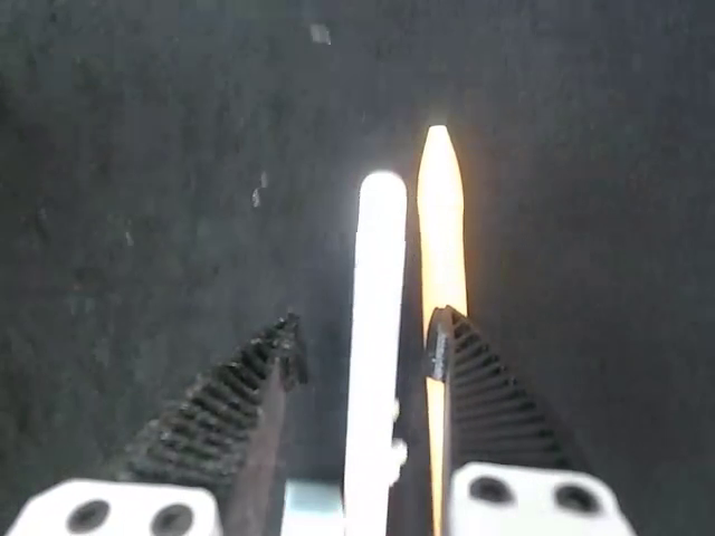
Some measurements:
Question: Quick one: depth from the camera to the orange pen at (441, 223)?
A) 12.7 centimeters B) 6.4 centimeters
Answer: A) 12.7 centimeters

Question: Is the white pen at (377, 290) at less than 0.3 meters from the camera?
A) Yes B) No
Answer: A) Yes

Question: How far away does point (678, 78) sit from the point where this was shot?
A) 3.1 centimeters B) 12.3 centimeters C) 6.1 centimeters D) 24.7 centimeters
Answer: B) 12.3 centimeters

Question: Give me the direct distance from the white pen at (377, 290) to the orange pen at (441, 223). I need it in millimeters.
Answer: 23 millimeters

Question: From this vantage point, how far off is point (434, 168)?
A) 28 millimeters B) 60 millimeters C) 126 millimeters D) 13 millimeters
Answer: C) 126 millimeters

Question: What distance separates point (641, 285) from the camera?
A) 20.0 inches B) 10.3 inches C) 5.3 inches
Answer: C) 5.3 inches

